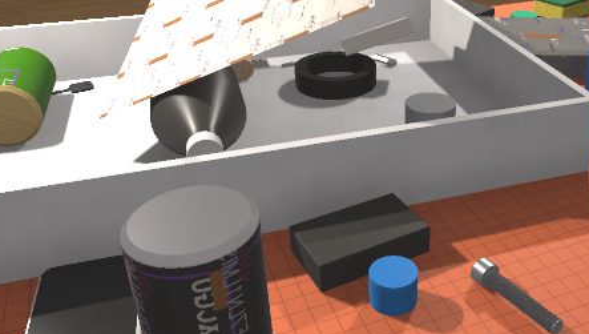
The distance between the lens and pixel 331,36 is 88.1 centimeters.
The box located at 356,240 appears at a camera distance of 47.9 centimeters.
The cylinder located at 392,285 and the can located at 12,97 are 44.0 centimeters apart.
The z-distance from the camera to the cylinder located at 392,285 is 43.2 centimeters.
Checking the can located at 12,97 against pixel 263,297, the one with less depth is pixel 263,297.
